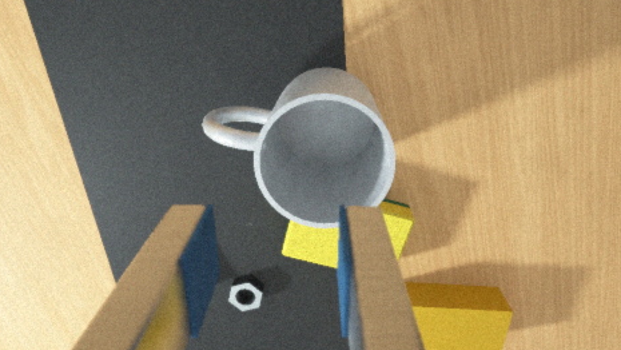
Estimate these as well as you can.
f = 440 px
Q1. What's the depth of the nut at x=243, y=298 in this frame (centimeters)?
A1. 36.9 cm

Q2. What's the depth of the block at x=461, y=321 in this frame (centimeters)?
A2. 33.6 cm

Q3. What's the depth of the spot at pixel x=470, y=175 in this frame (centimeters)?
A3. 32.8 cm

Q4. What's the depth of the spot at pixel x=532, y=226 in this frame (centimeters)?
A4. 34.0 cm

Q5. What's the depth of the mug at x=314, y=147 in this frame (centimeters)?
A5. 32.0 cm

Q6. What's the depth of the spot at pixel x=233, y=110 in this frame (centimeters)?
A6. 28.1 cm

